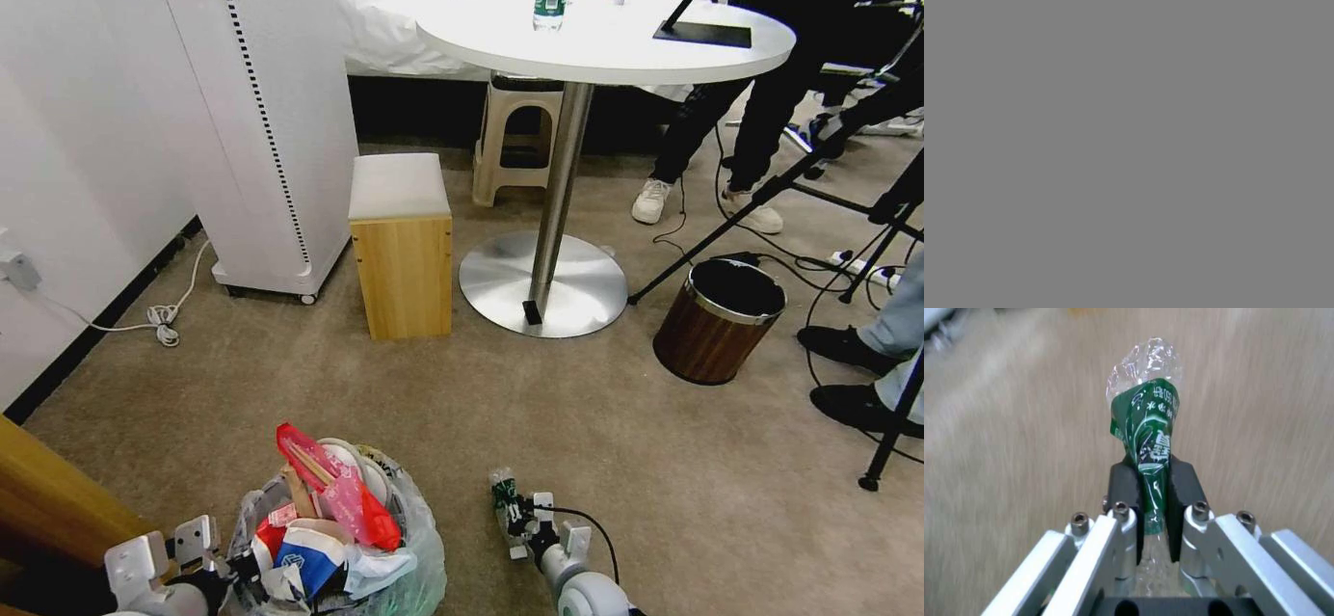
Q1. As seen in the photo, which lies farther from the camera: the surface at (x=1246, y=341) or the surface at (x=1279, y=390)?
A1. the surface at (x=1246, y=341)

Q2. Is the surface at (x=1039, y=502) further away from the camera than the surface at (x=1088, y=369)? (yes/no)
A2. no

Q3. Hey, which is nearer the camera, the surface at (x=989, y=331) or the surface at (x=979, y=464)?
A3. the surface at (x=979, y=464)

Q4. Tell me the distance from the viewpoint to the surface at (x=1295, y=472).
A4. 7.1 inches

